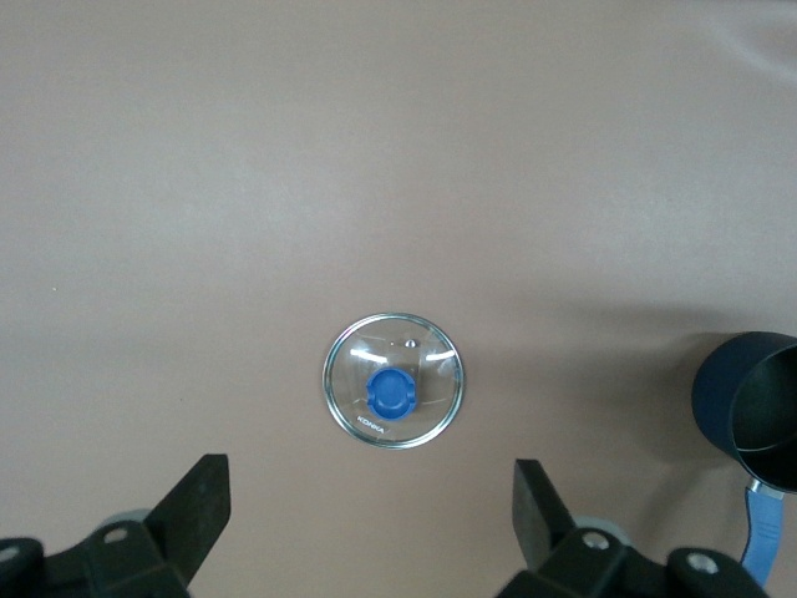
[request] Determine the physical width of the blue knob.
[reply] 53 millimeters
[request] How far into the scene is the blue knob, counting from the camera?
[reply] 536 millimeters
